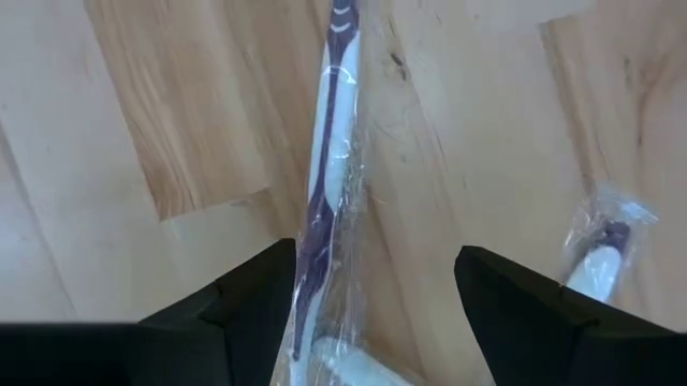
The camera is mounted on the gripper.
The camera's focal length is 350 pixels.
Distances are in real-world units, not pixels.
Query: Tell me the distance between the spot at (344, 140) and the spot at (586, 83).
Result: 91 mm
Query: From where this photo was taken, how far away is the spot at (597, 45)?
Result: 125 mm
Query: What's the length of the vector from the spot at (301, 146) to the spot at (597, 45)?
Result: 113 mm
